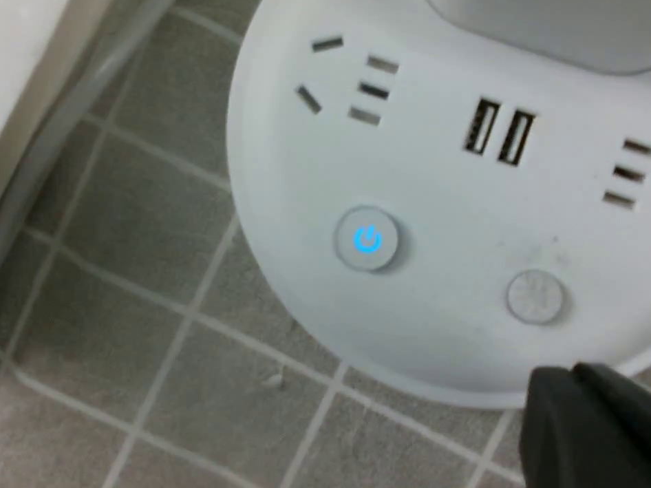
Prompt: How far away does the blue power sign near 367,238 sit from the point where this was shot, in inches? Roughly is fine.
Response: Roughly 6 in.

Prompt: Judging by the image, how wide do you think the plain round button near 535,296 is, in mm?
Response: Just about 15 mm.

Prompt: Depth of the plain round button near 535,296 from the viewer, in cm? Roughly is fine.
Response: 15 cm or so.

